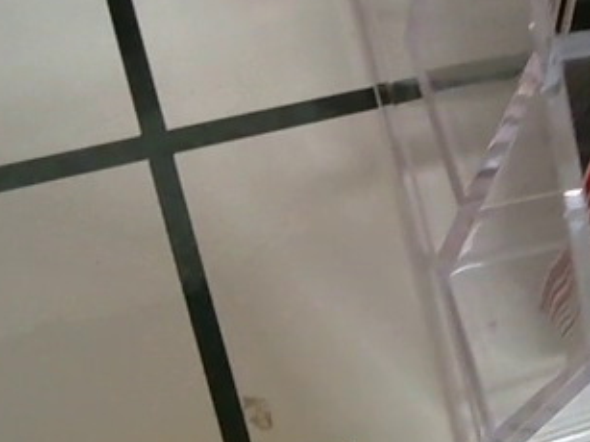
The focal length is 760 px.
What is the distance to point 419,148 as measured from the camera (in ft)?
0.422

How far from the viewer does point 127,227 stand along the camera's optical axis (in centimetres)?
12.1

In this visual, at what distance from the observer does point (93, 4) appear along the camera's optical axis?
12.7cm

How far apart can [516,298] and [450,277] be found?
1.2 centimetres

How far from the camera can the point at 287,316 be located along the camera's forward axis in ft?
0.396

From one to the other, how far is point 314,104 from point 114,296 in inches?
1.74

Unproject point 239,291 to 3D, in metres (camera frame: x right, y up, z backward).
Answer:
(-0.008, -0.011, -0.121)

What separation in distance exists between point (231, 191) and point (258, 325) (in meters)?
0.022

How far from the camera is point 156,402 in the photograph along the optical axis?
0.381ft

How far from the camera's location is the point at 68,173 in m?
0.121

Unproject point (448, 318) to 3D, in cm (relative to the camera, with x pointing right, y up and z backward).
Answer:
(2.5, -1.6, -12.4)

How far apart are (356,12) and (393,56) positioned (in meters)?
0.010

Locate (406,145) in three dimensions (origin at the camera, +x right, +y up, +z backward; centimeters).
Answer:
(1.9, 1.3, -12.9)

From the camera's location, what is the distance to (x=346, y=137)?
0.419 ft

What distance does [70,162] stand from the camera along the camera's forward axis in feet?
0.398

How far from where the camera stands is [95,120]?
0.123 m

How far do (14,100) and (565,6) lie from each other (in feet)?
0.271
